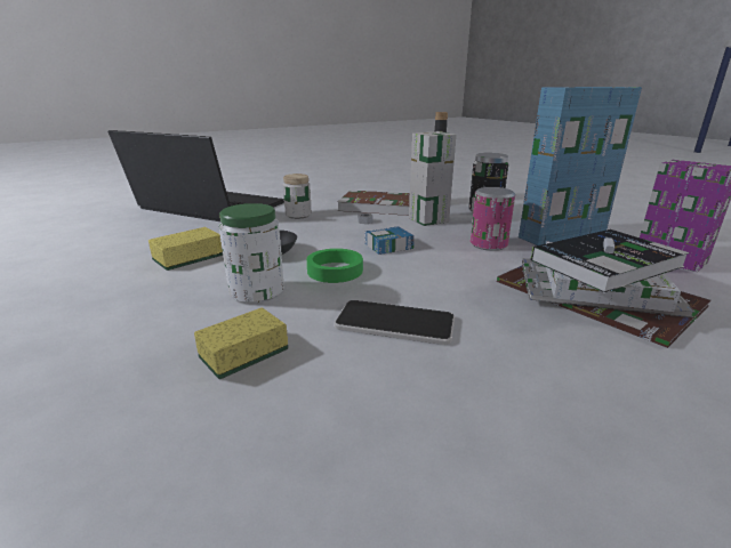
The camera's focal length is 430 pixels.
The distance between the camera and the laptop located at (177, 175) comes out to 0.973 meters.
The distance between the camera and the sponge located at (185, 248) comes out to 0.752 meters.
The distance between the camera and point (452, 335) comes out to 0.554 meters.
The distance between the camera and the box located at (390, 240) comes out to 0.808 meters.
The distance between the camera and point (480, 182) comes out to 1.019 meters.
